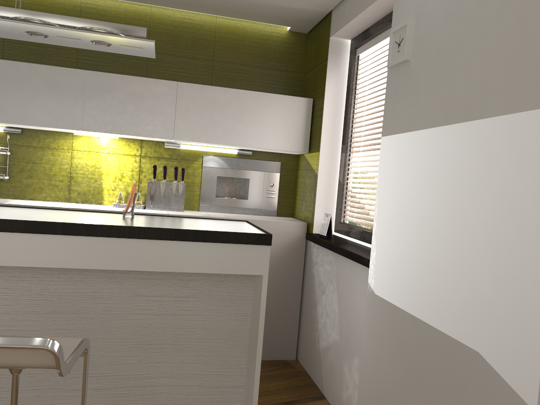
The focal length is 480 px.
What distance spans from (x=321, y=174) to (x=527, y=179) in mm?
2237

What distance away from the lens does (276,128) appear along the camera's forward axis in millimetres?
3725

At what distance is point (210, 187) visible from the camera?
3957mm

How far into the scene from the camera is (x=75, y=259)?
2.05 m

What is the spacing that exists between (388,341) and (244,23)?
288 cm

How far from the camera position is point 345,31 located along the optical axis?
3367 millimetres

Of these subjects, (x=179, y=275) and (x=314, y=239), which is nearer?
(x=179, y=275)

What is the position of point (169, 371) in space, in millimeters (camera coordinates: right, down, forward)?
(-500, 843, 2374)

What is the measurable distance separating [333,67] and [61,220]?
7.48 ft

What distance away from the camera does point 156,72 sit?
382cm

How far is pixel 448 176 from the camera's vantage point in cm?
177

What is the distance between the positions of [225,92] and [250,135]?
375 millimetres

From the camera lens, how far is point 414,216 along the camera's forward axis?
6.51 ft

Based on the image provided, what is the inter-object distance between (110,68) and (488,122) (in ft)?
9.94

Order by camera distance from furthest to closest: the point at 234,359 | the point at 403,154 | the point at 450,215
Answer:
the point at 234,359 > the point at 403,154 > the point at 450,215

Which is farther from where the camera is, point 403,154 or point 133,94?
point 133,94

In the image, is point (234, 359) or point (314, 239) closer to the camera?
point (234, 359)

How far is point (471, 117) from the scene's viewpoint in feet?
5.46

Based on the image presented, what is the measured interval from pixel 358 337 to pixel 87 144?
251 centimetres

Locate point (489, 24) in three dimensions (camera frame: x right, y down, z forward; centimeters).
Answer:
(74, -60, 160)

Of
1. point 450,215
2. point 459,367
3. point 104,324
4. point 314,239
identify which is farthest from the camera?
point 314,239

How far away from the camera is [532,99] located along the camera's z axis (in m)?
1.40

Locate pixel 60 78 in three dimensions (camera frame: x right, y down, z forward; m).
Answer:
(-1.48, -0.87, 3.36)
